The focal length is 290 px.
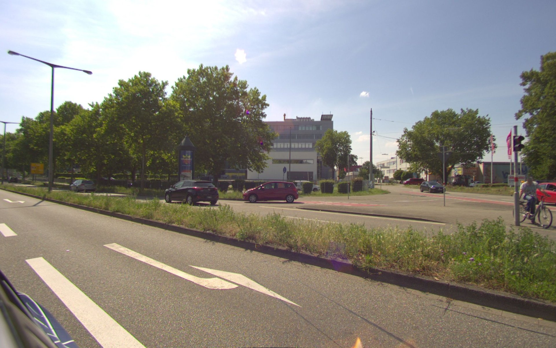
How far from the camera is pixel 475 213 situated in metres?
13.7

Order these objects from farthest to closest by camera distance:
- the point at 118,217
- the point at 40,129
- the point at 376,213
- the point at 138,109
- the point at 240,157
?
1. the point at 40,129
2. the point at 240,157
3. the point at 138,109
4. the point at 376,213
5. the point at 118,217

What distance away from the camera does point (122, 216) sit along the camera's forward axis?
1003 cm

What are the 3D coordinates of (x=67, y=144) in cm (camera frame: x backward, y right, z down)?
(-3871, -2763, -370)

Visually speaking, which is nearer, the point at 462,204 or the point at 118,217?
the point at 118,217

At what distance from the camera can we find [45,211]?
13.1m

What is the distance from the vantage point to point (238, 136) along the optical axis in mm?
34443

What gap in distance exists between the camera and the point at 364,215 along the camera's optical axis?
514 inches

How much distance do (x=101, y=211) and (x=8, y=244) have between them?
16.4 feet

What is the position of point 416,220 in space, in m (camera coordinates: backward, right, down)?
(-11.46, 5.68, 1.84)

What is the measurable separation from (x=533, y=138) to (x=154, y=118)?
64920 millimetres

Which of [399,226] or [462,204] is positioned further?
[462,204]

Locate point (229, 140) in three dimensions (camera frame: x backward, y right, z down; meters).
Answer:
(-36.35, -5.54, -3.96)

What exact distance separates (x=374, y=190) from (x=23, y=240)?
32982mm

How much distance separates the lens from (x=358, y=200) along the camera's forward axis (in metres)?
24.5

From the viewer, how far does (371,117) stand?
36494mm

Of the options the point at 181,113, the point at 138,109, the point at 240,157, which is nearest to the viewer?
the point at 138,109

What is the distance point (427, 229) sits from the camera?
8.95 m

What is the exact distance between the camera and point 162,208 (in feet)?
32.0

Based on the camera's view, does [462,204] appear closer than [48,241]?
No

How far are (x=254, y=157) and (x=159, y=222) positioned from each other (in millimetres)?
29733

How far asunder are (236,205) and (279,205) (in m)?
2.88

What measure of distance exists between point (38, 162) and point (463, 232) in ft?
263
